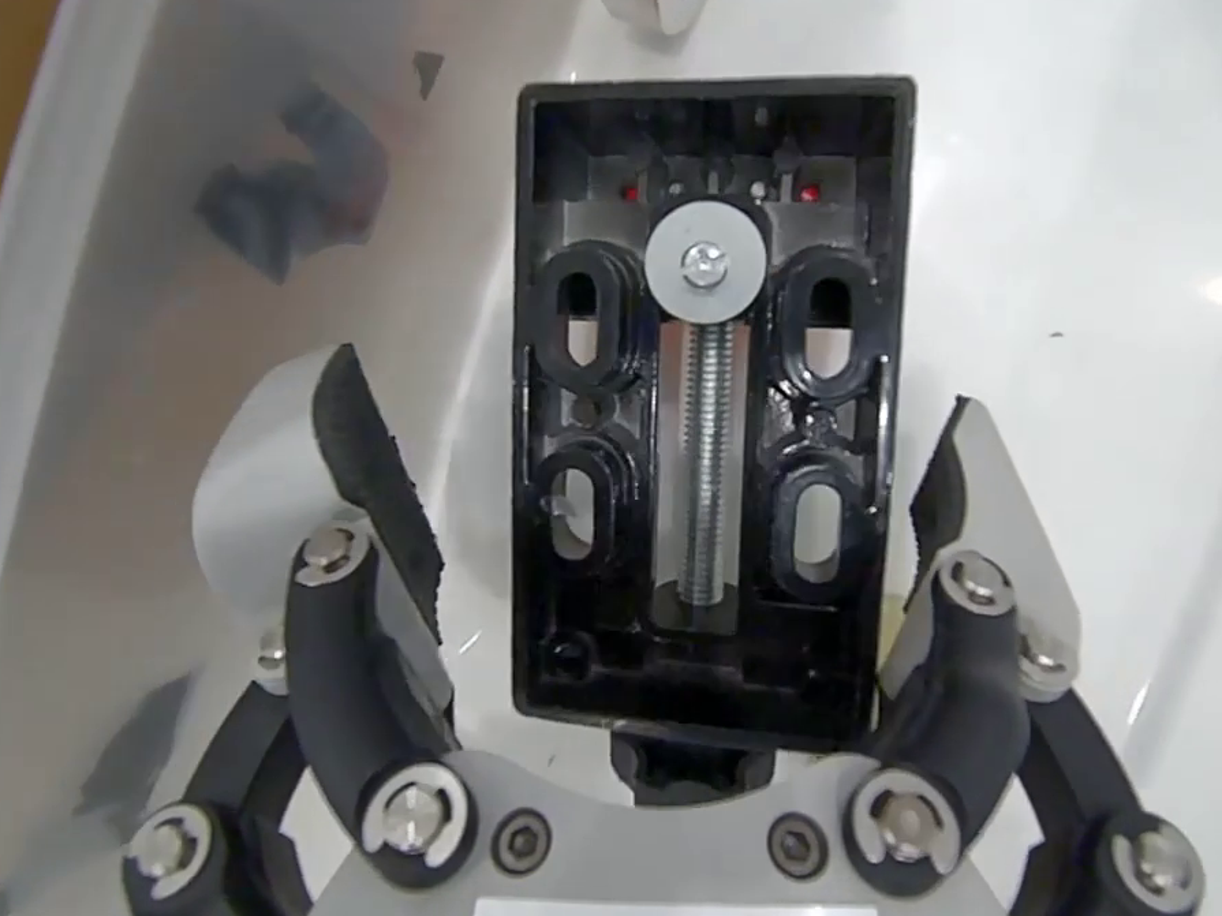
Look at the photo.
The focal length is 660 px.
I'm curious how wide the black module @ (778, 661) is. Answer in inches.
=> 2 inches
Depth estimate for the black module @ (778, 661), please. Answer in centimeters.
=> Roughly 10 centimeters.
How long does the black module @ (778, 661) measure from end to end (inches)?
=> Around 4 inches long.
